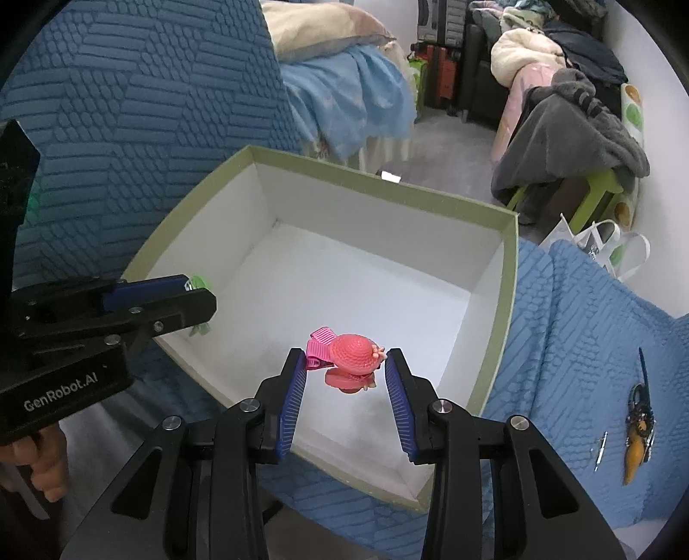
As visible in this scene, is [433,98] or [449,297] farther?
[433,98]

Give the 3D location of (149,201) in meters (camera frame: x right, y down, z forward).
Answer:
(-0.166, -0.073, 0.174)

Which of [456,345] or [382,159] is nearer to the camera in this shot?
[456,345]

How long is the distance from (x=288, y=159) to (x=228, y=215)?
82mm

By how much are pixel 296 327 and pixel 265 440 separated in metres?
0.172

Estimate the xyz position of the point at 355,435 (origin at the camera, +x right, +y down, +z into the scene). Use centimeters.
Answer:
(1.1, 11.7, 18.4)

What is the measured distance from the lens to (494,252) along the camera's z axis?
0.170 metres

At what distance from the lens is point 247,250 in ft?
0.909

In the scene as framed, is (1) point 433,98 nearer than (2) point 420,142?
No

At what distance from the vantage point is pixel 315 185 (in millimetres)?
213

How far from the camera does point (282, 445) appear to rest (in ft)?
0.221

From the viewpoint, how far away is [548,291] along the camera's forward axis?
223mm

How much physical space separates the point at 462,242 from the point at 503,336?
0.301ft

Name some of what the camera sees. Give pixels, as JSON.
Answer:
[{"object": "blue cloth", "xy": [573, 345]}, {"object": "green clip", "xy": [199, 284]}, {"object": "dark trinkets", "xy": [640, 427]}]

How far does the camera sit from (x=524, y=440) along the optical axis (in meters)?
0.054

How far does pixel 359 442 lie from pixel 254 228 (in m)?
0.235

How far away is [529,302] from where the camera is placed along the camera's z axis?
22.3cm

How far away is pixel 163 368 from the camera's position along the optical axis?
0.684 feet
